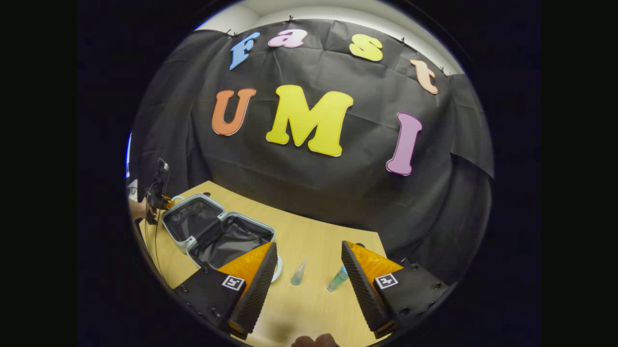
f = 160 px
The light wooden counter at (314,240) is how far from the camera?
64.6 centimetres
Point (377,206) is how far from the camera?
74.9 centimetres
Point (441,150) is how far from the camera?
56.7 centimetres
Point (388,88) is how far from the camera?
52.3 centimetres
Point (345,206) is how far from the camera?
78.5 centimetres
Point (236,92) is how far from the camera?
65.0 centimetres
